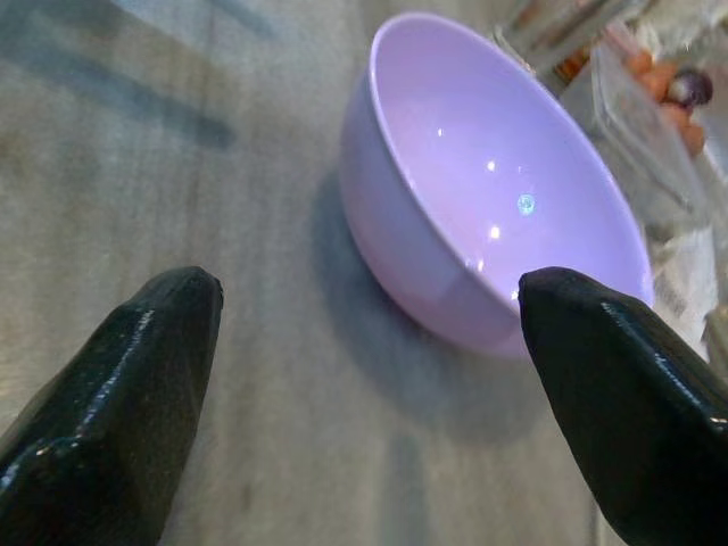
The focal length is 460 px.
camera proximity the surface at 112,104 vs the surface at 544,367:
surface at 544,367
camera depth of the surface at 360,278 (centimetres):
18
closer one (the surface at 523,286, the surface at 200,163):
surface at 523,286
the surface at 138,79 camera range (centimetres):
16
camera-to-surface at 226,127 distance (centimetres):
17
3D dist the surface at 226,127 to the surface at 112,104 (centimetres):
4
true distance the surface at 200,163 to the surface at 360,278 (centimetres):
7
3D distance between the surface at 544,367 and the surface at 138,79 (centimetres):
16
